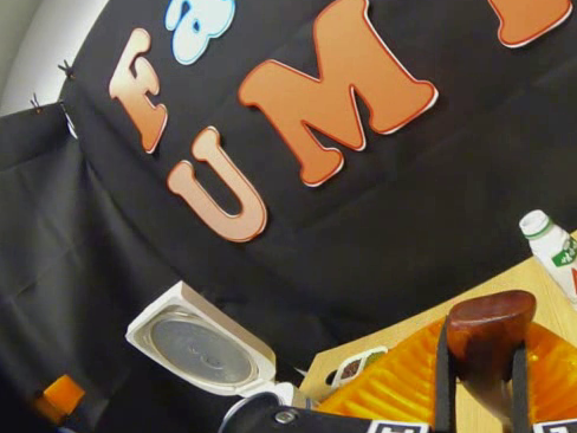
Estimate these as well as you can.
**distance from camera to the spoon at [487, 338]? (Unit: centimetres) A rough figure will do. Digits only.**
10

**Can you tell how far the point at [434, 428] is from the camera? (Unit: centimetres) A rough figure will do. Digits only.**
8

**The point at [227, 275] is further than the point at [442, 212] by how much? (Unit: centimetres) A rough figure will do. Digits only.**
39

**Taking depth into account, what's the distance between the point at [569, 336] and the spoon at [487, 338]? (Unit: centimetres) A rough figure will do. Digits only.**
43

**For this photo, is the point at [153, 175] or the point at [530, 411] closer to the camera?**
point at [530, 411]

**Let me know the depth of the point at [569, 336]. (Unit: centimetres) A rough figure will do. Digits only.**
39

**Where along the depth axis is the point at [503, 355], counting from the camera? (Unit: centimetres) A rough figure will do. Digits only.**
10

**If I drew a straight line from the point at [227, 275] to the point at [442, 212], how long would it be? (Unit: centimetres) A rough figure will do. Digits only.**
67

